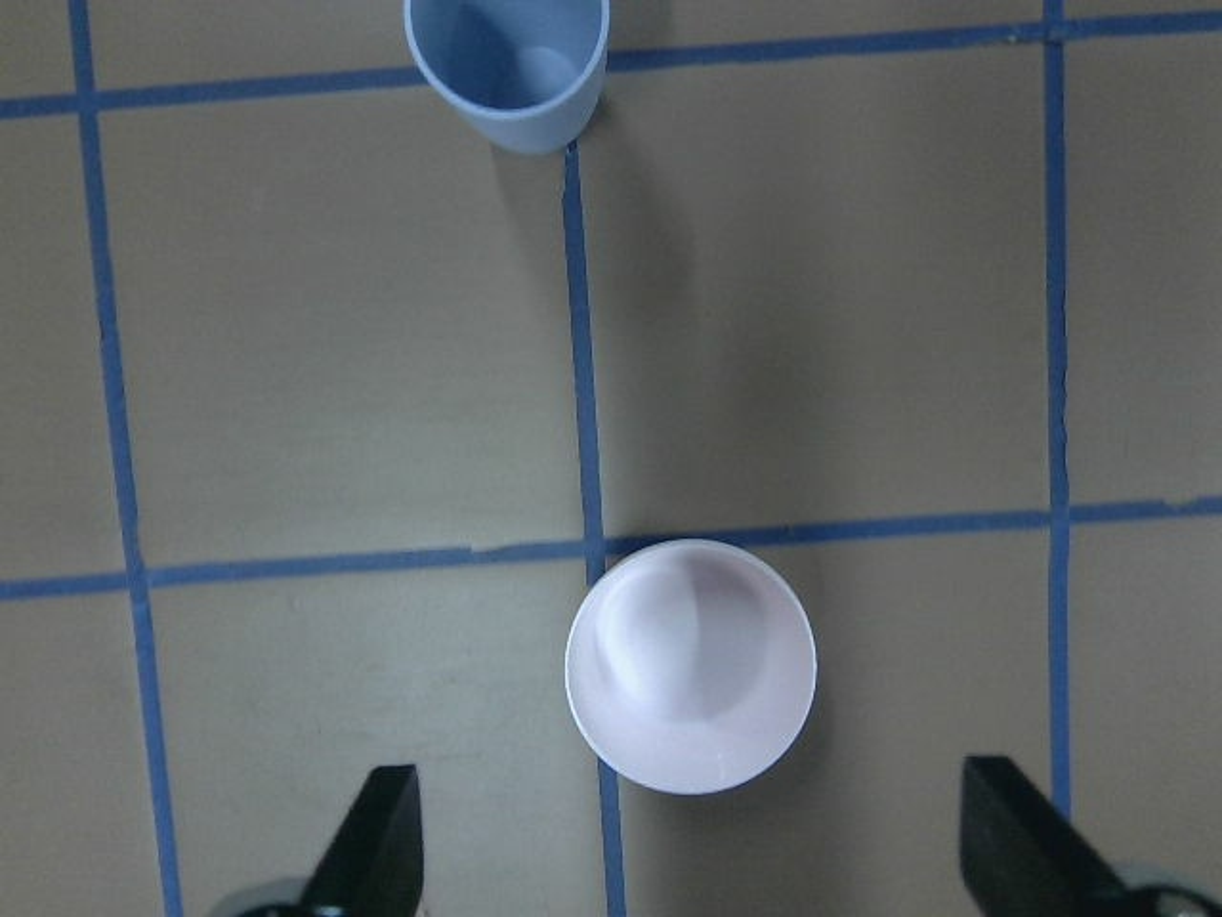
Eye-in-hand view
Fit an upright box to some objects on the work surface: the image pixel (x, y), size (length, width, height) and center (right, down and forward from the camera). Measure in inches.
1. white bowl: [692, 665]; [4.7, 4.4, 1.6]; [1.5, 4.0, 17.4] in

